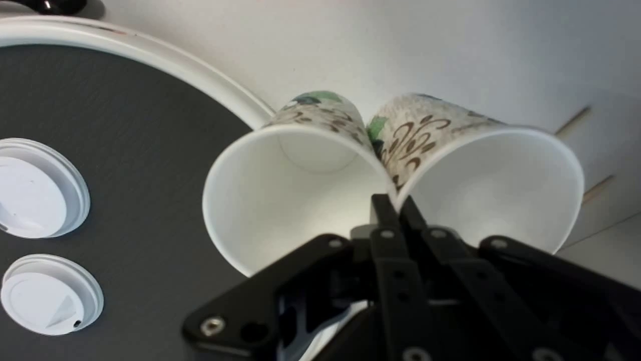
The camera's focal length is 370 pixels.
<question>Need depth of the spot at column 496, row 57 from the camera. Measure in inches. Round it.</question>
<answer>11in.</answer>
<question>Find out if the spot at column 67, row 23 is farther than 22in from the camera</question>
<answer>No.</answer>
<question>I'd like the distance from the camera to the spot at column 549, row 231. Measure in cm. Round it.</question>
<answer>18cm.</answer>
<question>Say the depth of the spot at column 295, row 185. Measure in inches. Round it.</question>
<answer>10in.</answer>
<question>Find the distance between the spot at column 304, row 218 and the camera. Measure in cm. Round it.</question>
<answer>22cm.</answer>
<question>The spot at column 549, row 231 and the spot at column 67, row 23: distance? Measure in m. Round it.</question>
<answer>0.33m.</answer>
